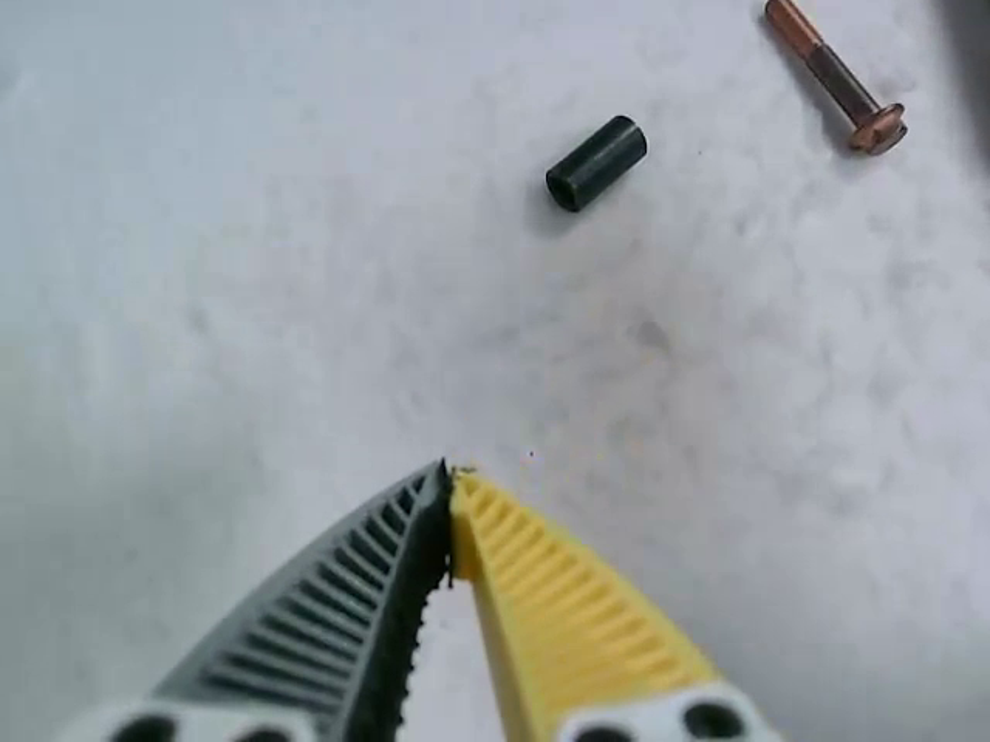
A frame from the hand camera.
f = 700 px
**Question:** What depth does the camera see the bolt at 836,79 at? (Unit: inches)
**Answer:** 10 inches

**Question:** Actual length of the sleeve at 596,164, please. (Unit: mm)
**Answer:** 38 millimetres

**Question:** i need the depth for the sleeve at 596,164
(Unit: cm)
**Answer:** 24 centimetres

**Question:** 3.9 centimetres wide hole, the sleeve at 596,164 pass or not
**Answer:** Yes

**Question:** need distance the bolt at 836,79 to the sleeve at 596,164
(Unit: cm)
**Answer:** 10 centimetres

